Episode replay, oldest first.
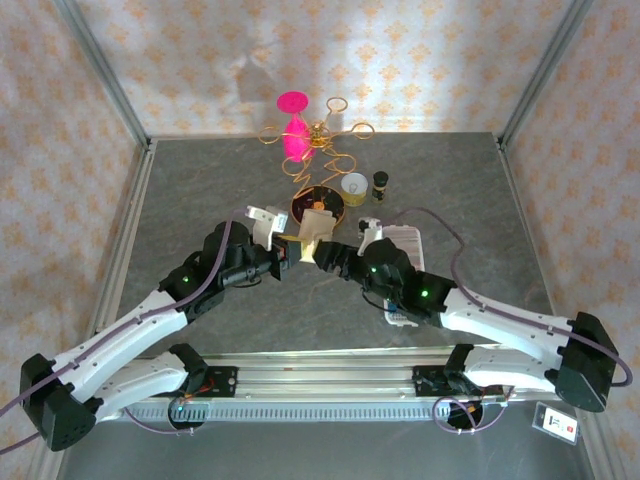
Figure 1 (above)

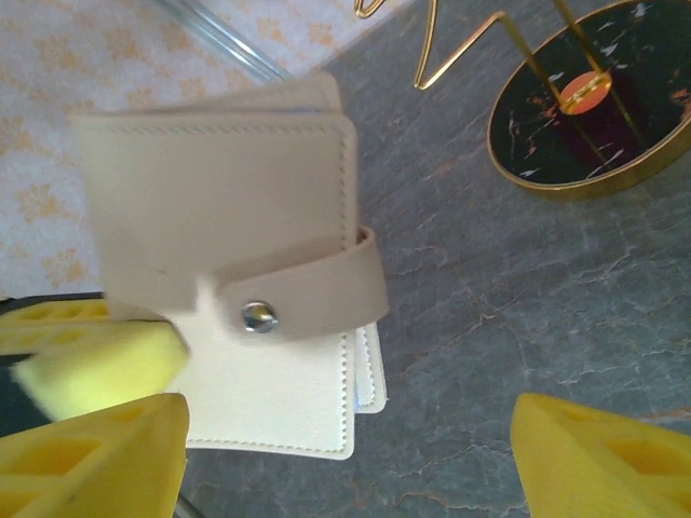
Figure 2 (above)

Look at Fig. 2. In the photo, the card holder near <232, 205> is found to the left of the gripper.
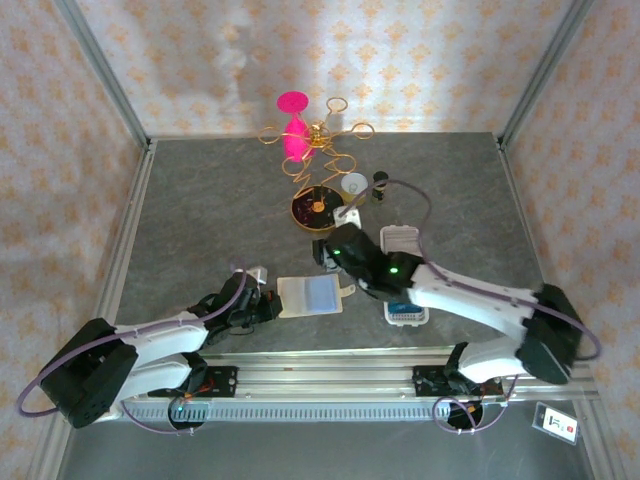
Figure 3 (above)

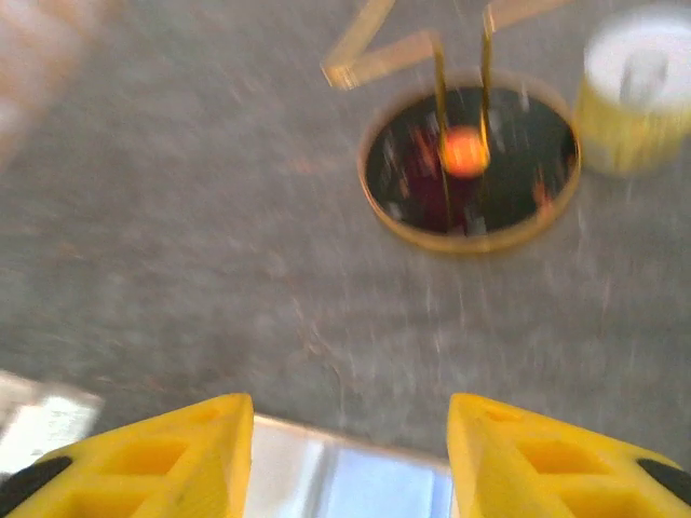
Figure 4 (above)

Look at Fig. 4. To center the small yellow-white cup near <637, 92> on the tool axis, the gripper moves 0.17 m to the right and 0.05 m up.
